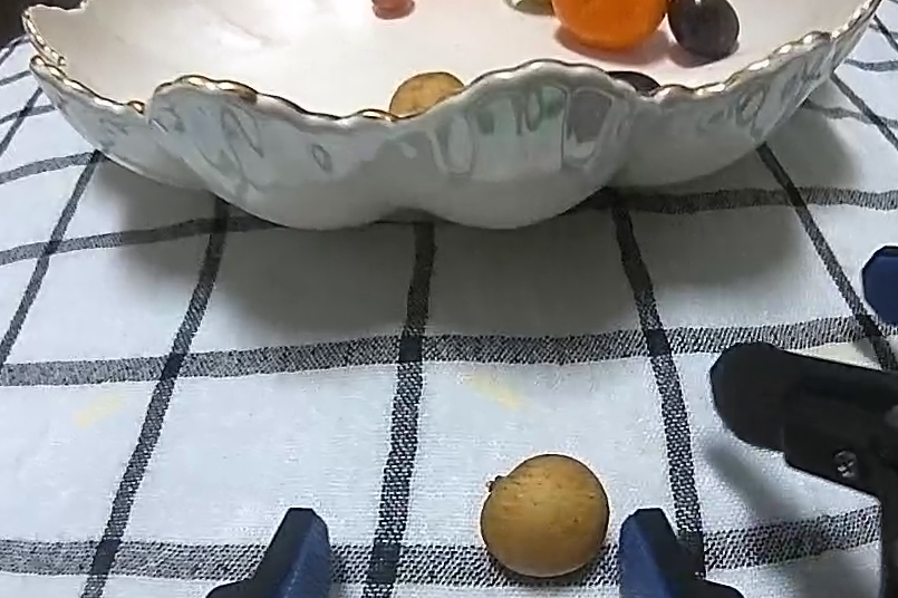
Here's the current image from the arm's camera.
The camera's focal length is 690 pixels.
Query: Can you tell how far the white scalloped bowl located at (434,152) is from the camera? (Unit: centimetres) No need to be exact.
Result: It's roughly 13 centimetres from the lens.
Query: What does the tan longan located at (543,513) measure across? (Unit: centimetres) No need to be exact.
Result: Around 2 centimetres, I'd say.
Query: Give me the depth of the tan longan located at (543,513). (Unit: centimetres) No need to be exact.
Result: 11 centimetres.
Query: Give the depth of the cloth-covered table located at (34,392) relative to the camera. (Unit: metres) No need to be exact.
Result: Roughly 0.16 metres.
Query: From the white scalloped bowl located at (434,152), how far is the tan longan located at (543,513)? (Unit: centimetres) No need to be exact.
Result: Roughly 7 centimetres in a straight line.
